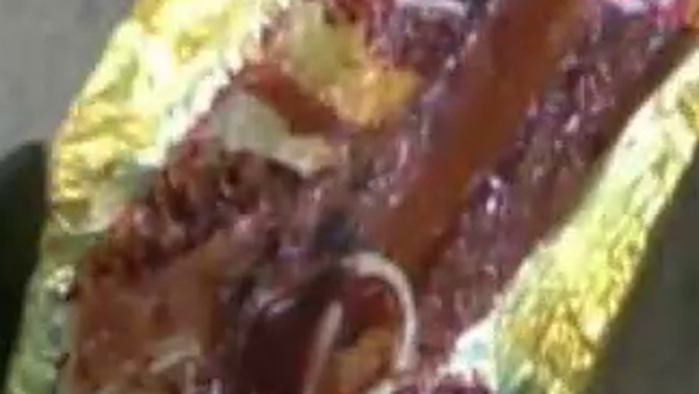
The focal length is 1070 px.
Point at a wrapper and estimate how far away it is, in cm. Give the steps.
Pixel: (371, 159)
Edges: (116, 33), (631, 279)
Apparent span = sqrt((631 - 116)^2 + (279 - 33)^2) = 571 px
Actual span ≈ 7.0 cm
Depth = focal length * actual span / apparent span = 1070 * 7.0 / 571 = 13.1 cm
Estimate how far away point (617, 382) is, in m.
0.134
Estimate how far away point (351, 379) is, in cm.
12.4
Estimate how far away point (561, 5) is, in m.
0.130
